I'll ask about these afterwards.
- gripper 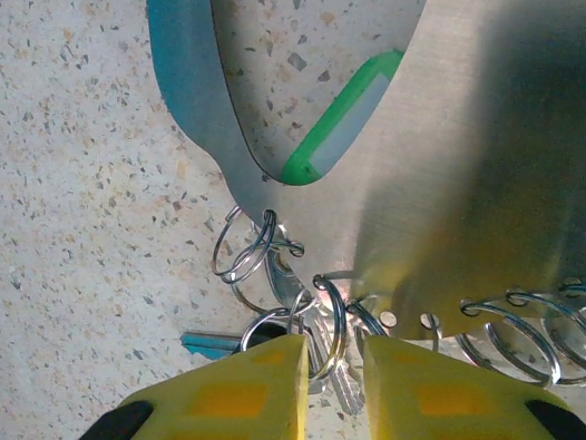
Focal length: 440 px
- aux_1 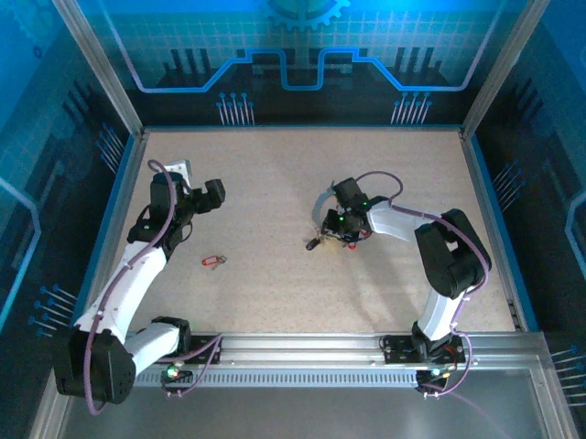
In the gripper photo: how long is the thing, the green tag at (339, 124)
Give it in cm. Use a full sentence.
At its longest, the green tag at (339, 124) measures roughly 4 cm.
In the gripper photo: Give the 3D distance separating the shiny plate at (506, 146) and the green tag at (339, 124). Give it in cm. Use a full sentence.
The segment joining the shiny plate at (506, 146) and the green tag at (339, 124) has a length of 4 cm.
